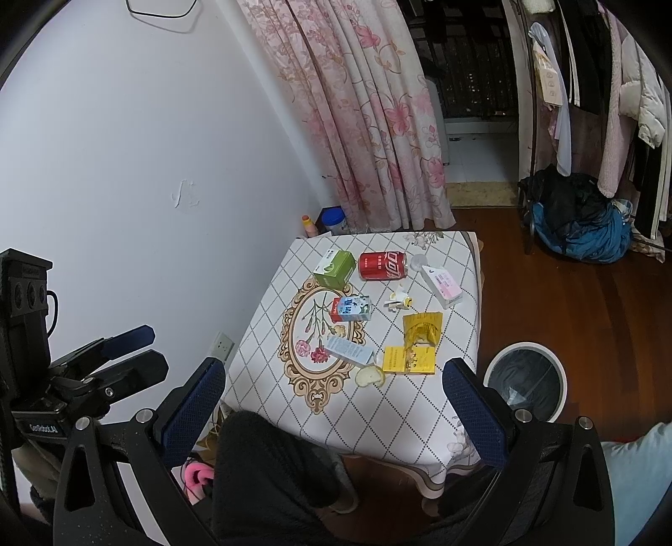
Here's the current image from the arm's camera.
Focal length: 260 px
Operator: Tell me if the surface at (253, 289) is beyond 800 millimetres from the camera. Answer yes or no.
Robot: Yes
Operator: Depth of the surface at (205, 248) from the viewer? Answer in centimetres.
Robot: 83.6
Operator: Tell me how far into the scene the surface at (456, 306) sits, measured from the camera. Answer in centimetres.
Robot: 51.2
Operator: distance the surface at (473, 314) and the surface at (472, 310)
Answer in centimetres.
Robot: 1.0
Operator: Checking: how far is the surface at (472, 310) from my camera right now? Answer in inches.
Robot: 19.4
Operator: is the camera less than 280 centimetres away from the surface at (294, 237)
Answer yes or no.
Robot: Yes
